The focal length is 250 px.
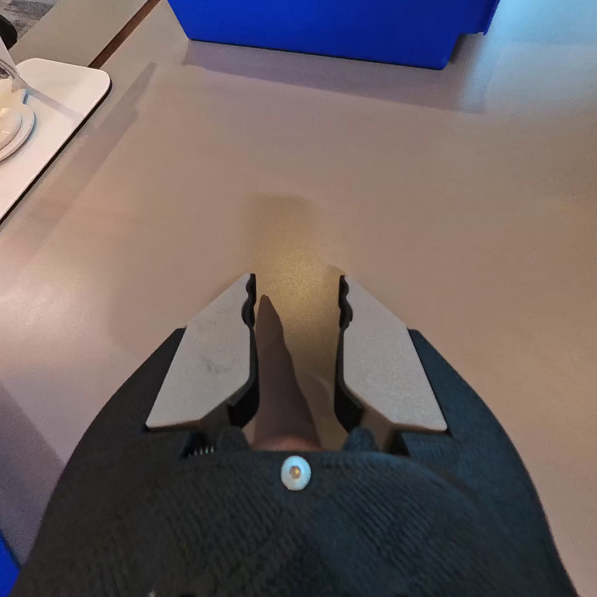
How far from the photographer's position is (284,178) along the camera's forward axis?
19.5cm

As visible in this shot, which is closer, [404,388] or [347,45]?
[404,388]

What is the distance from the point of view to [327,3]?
7.74 inches

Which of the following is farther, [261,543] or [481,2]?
[481,2]

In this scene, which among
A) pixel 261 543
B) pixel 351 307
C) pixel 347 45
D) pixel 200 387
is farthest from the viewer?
pixel 347 45

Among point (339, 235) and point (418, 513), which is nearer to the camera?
point (418, 513)

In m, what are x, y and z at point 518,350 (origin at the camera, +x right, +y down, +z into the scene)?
(0.118, 0.028, 0.134)

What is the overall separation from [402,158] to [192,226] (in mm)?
166

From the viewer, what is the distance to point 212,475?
0.161ft

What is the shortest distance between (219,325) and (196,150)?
7.72 inches

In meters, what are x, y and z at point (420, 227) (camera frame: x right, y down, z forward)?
(0.080, -0.047, 0.165)

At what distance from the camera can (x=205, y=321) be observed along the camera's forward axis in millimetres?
95

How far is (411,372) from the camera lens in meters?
0.076

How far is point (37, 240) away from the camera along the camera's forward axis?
0.709ft

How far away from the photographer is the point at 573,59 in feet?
0.605

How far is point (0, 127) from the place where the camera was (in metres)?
0.256

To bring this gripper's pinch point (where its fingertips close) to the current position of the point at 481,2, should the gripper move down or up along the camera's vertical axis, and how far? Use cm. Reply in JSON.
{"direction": "up", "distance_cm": 17.5}

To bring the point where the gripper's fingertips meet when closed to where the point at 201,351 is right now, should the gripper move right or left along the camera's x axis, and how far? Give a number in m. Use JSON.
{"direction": "left", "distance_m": 0.032}

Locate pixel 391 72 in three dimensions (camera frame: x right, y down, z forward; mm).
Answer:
(78, -190, 210)

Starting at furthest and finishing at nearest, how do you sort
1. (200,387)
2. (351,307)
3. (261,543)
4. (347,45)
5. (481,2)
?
(347,45) > (481,2) > (351,307) > (200,387) > (261,543)

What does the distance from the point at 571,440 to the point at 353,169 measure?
199mm

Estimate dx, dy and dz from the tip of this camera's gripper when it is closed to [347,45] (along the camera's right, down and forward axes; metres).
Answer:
(0.042, -0.202, 0.062)

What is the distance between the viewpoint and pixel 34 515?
148 mm

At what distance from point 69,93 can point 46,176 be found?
0.349ft

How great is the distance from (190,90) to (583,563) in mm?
412

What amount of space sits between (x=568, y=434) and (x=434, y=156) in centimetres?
18.0

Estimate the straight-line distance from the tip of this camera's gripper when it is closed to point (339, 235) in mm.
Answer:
45
